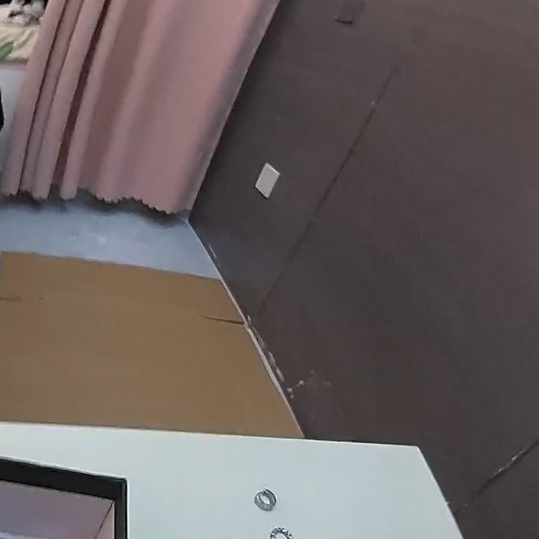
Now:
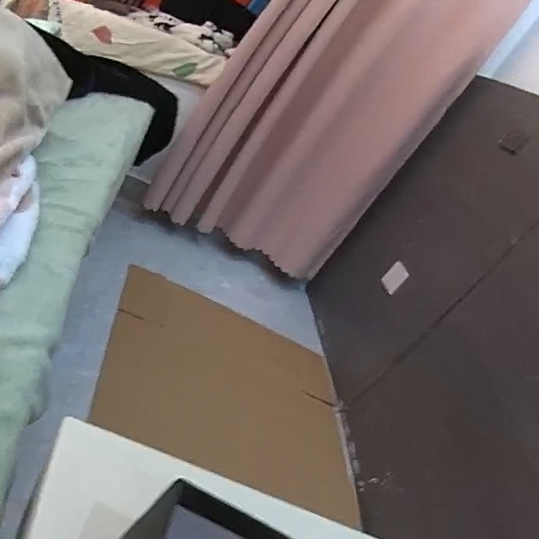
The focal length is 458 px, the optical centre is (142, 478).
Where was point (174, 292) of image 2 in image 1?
[50, 264]
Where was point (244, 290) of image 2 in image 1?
[123, 240]
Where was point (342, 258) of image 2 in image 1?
[214, 179]
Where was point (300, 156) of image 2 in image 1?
[140, 94]
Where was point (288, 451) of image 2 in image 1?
[201, 381]
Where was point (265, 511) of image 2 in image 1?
[63, 444]
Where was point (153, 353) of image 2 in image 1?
[39, 329]
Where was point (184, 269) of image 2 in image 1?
[57, 239]
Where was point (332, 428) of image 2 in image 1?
[245, 346]
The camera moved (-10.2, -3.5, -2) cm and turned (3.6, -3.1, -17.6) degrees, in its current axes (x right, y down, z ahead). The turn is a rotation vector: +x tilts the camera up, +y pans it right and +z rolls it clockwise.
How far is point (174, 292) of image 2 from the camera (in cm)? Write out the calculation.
In image 1: (50, 264)
Lens distortion: too large to triangulate
Estimated depth ≈ 119.9 cm
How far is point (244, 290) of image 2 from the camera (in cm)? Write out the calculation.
In image 1: (123, 240)
Lens distortion: too large to triangulate
Estimated depth ≈ 138.4 cm
